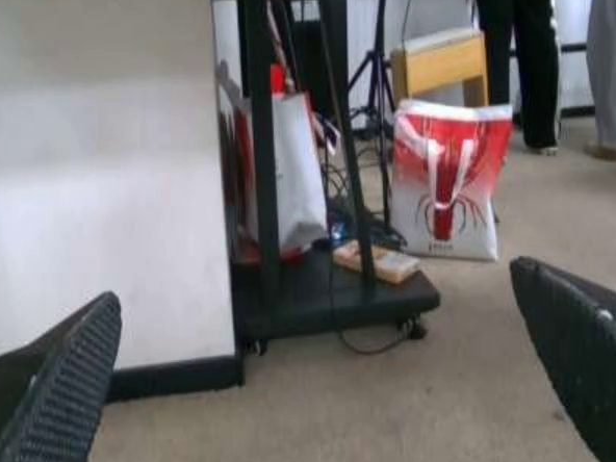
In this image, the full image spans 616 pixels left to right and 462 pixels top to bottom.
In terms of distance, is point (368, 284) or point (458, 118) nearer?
point (368, 284)

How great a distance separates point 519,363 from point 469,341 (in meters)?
0.104

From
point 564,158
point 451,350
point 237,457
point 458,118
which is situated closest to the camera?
point 237,457

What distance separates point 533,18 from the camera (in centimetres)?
222.6

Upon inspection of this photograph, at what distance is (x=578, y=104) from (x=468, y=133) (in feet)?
6.817

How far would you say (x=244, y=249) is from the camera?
1173 mm

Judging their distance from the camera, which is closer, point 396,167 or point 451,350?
point 451,350

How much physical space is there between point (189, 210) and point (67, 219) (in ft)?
0.674

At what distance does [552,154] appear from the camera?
7.737 ft

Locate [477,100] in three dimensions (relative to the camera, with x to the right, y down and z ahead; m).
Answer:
(0.735, -0.422, 2.284)

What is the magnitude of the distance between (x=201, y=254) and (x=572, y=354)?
806 mm

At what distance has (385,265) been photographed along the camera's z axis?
43.45 inches

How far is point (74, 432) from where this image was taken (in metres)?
0.103

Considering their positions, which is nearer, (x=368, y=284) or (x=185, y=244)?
(x=185, y=244)

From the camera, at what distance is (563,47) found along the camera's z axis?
2.845m

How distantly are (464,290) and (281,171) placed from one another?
19.72 inches

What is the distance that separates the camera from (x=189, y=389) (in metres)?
0.916

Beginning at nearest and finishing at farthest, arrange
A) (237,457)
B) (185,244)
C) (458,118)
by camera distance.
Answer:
(237,457) < (185,244) < (458,118)

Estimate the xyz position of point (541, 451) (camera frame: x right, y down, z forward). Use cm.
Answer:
(34.4, 24.5, 76.3)

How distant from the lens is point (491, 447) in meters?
0.770

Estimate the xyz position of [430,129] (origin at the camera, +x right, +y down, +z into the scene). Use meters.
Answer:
(0.318, -0.195, 1.358)

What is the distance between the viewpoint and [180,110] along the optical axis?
82.0 centimetres

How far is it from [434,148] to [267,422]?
75.7 cm
